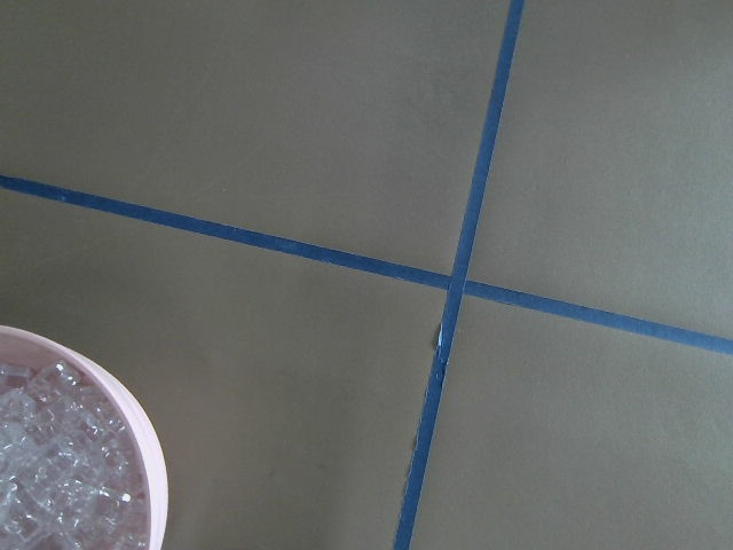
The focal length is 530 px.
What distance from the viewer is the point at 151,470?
270 millimetres

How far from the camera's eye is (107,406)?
0.315 meters

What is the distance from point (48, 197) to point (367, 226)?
0.231 metres

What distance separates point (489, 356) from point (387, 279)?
0.088 meters

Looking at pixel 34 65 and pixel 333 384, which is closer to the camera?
pixel 333 384

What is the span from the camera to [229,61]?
398mm

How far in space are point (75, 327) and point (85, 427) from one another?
8.5 cm

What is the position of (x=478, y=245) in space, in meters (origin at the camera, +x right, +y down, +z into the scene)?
(0.078, -0.019, 0.374)

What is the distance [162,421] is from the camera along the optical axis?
0.357m

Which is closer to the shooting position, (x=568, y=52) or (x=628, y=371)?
(x=628, y=371)

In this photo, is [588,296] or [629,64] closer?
[588,296]

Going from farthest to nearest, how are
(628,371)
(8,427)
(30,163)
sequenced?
(30,163) → (628,371) → (8,427)

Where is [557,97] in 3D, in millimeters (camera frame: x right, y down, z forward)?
(140, -130, 391)

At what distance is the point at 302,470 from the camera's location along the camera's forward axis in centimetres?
35.2

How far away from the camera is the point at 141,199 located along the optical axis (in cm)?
38.2

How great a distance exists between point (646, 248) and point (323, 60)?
0.271 metres

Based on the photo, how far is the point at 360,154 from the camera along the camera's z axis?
0.386 meters

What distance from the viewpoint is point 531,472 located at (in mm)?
351

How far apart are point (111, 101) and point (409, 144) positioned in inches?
8.81

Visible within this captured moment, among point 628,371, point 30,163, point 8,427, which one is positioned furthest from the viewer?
point 30,163

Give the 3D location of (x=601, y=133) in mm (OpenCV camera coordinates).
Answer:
(171, -102, 387)

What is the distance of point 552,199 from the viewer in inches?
14.93

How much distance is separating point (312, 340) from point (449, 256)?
113 millimetres
